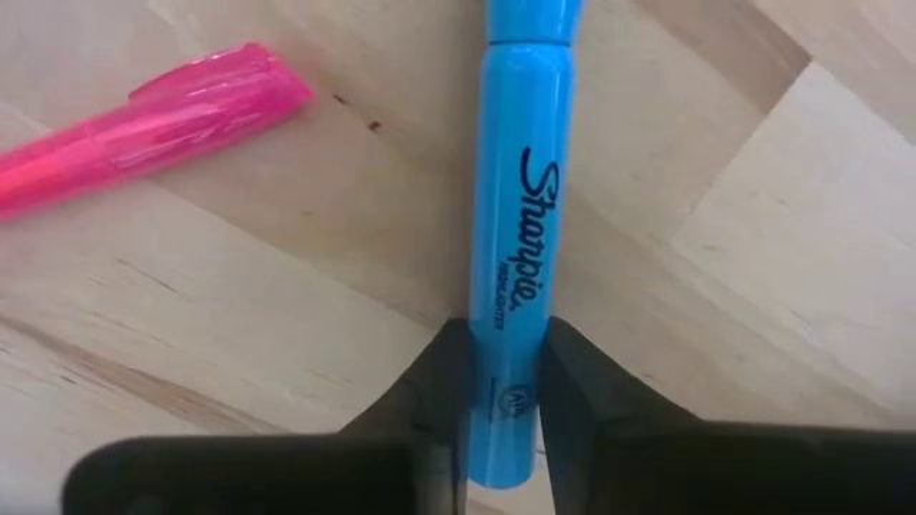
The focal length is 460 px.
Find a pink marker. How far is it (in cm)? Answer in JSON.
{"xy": [143, 122], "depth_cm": 8.7}
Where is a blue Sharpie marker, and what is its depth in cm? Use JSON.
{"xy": [510, 215], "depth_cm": 8.5}
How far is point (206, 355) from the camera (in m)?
0.111
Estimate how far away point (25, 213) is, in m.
0.096
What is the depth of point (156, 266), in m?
0.103
